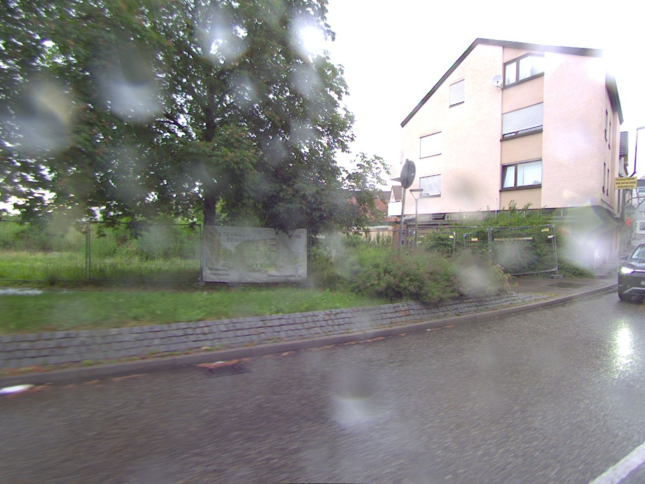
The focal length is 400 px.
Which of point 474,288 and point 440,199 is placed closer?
point 474,288

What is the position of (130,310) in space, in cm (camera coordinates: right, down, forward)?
(-269, 92, 555)

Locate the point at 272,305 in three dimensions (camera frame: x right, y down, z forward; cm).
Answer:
(-83, 101, 658)

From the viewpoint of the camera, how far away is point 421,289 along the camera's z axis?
8.00 m

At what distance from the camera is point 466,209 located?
24348 millimetres

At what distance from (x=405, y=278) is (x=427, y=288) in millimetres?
480

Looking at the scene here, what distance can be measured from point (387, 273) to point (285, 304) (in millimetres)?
2331

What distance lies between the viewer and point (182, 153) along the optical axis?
11.2 meters

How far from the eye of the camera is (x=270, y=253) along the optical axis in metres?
13.1

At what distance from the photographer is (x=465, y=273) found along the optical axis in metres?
8.87

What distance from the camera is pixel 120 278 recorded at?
41.1ft

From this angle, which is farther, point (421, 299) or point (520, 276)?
point (520, 276)

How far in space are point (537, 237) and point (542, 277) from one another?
2.24m

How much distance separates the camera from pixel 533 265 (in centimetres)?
1647

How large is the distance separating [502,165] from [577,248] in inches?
244

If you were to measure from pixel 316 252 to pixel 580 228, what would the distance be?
14060 millimetres

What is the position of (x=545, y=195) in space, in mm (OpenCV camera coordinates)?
(11135, -2262, 19875)

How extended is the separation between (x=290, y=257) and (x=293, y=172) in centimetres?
274

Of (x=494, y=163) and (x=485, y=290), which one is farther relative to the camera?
(x=494, y=163)

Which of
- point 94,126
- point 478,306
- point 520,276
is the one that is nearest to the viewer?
point 94,126

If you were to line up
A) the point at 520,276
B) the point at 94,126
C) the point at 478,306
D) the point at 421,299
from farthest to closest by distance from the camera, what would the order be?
the point at 520,276 → the point at 478,306 → the point at 421,299 → the point at 94,126

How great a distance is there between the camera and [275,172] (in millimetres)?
13216

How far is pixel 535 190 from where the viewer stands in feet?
66.9
